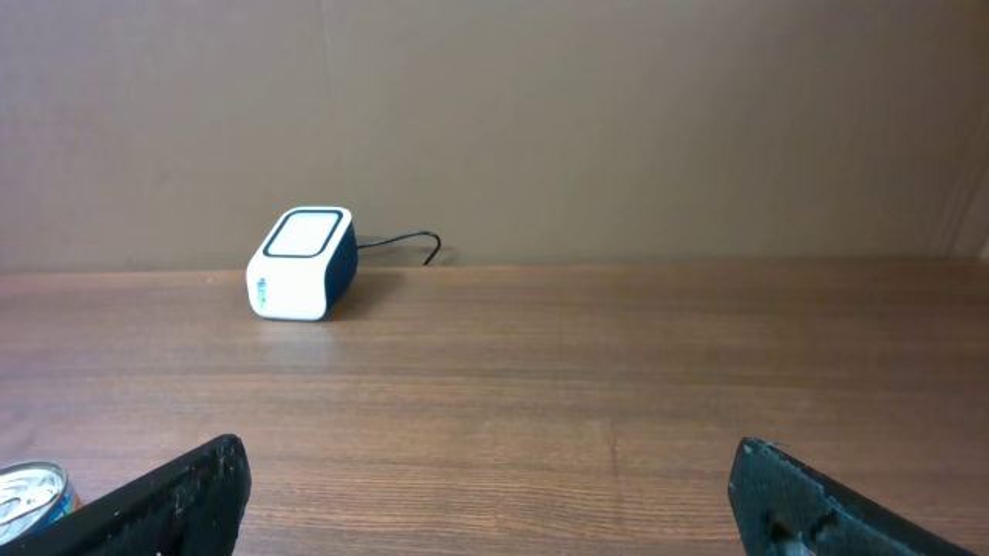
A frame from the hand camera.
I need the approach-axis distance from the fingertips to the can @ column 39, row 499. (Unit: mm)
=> That'd be 135 millimetres.
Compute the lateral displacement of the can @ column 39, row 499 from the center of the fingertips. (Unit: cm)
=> Just about 26.2 centimetres to the left.
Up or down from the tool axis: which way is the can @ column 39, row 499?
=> Go down.
